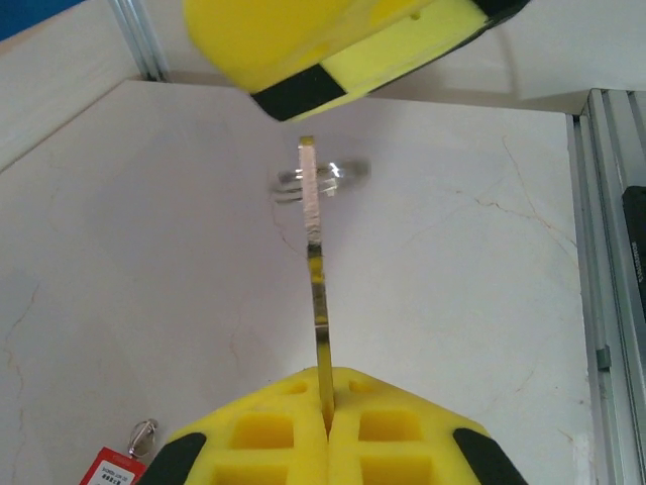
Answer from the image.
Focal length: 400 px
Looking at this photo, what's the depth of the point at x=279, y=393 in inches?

3.0 inches

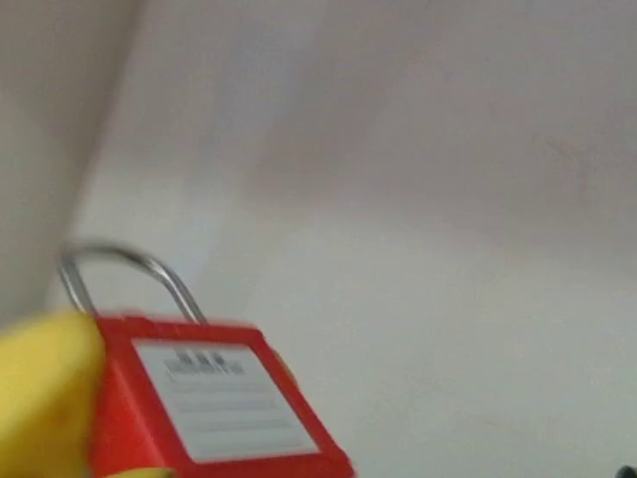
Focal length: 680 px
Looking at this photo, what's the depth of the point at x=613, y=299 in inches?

8.7 inches

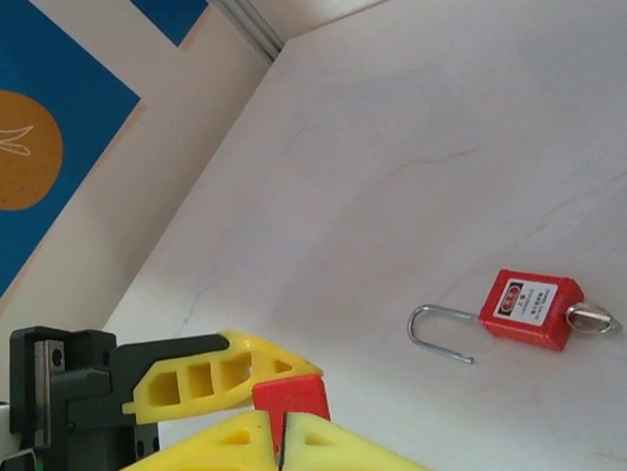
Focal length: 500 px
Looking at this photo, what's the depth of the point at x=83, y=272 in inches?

28.4 inches

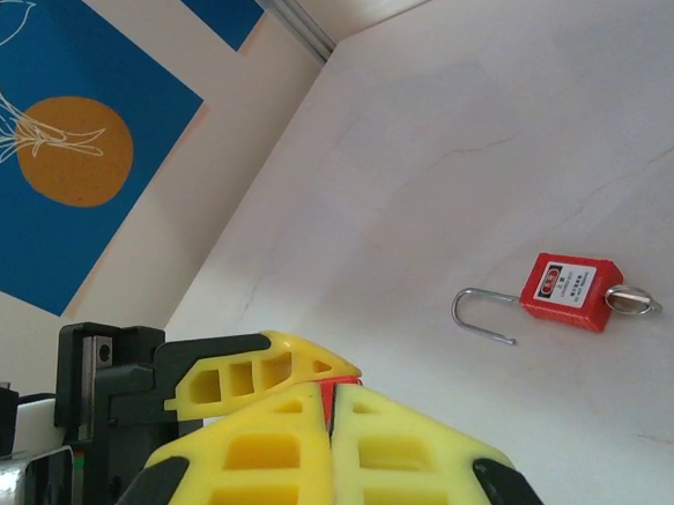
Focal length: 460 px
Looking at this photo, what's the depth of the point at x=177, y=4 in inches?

28.0 inches

